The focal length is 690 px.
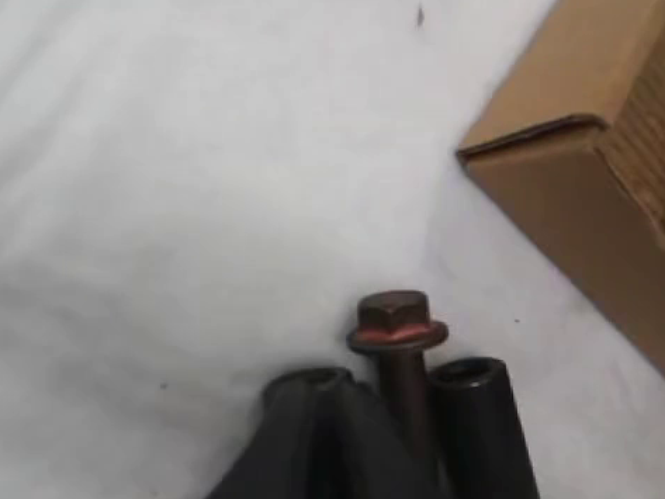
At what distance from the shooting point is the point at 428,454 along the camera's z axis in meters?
0.14

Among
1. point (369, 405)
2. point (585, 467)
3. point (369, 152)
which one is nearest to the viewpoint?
point (369, 405)

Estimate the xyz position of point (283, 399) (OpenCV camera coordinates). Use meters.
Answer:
(-0.008, 0.023, 0.107)

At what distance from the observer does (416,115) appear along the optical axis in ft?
0.52

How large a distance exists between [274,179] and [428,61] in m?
0.05

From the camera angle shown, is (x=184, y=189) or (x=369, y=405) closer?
(x=369, y=405)

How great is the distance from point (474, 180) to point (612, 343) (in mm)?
59

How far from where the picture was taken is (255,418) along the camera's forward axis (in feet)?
0.46

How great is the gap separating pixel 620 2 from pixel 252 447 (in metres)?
0.12

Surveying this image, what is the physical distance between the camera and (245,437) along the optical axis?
13.8 cm

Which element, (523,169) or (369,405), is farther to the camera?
(523,169)

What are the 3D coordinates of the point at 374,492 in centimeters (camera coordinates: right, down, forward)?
(0.5, 2.8, 8.2)

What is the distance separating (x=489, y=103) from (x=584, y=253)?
0.136 feet

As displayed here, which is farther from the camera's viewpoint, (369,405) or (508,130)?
(508,130)

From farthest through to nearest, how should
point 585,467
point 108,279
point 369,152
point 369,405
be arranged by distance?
point 585,467 → point 369,152 → point 108,279 → point 369,405

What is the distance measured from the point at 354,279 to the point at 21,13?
0.270 ft

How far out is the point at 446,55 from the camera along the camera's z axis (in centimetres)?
16.4

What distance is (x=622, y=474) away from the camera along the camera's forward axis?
7.11 inches

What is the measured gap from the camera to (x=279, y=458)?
8.9 cm

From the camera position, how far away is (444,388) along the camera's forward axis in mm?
142

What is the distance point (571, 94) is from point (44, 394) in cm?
11.3

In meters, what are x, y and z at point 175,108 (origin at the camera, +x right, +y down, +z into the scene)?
(-0.031, -0.028, 0.135)

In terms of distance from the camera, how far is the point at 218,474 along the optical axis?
0.14 meters
